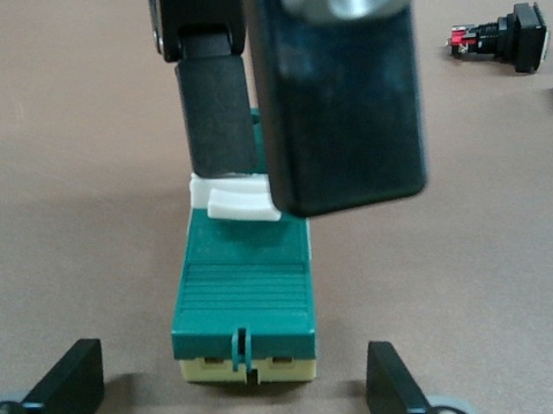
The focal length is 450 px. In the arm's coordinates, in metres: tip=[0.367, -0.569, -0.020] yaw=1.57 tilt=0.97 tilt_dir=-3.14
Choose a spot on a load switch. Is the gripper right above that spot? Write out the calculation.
Load switch: pixel (245, 285)
Spot straight below the gripper: (234, 366)
Error right in the picture ≈ 0.006 m
Error up in the picture ≈ 0.006 m
Picture right, in the arm's axes = (cos(yaw), sin(yaw)) = (cos(1.57), sin(1.57)) = (0.001, 1.000)
Picture up, in the arm's axes = (-sin(yaw), cos(yaw)) = (-1.000, 0.001)
Move = error right × picture right + error up × picture up = 0.006 × (0.001, 1.000) + 0.006 × (-1.000, 0.001) = (-0.006, 0.006) m
Goal = tip + move = (0.367, -0.569) + (-0.006, 0.006) = (0.361, -0.563) m
Length of the move = √((-0.006)² + 0.006²) = 0.008 m
Lined up (within 0.02 m)? 0.008 < 0.02, so yes
